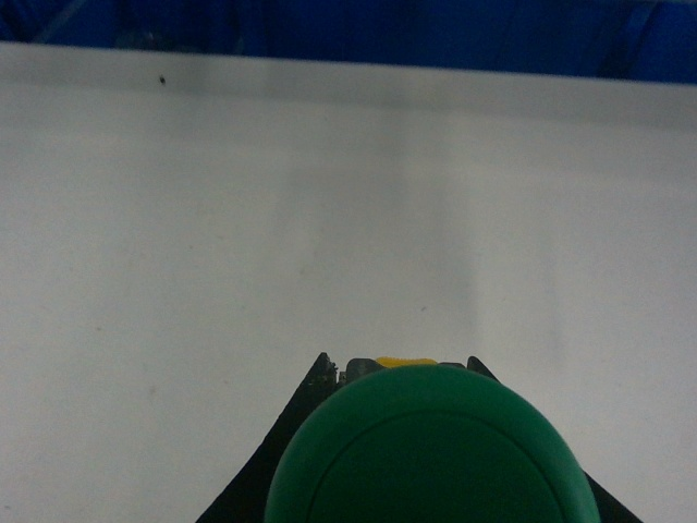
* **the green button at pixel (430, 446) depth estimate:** 6 cm
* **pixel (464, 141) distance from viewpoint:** 25 cm
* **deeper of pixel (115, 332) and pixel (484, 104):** pixel (484, 104)
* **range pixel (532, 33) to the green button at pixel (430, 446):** 59 cm
